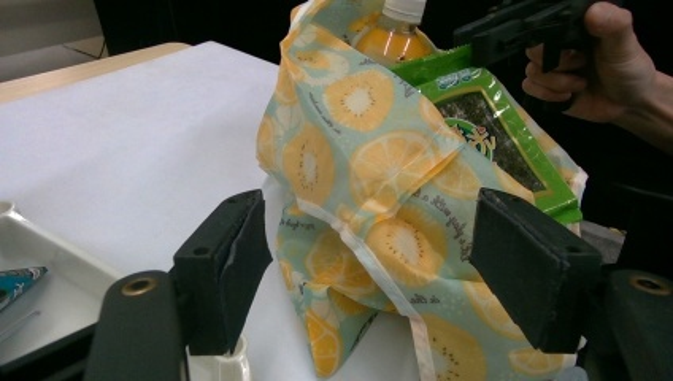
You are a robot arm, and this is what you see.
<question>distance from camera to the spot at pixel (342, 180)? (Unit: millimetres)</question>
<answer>174 millimetres</answer>
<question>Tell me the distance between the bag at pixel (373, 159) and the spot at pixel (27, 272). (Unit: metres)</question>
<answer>0.202 metres</answer>
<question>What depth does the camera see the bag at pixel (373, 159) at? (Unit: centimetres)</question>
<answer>16.9 centimetres</answer>
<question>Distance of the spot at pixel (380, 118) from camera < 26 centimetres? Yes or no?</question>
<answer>Yes</answer>
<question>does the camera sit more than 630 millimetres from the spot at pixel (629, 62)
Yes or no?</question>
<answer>No</answer>
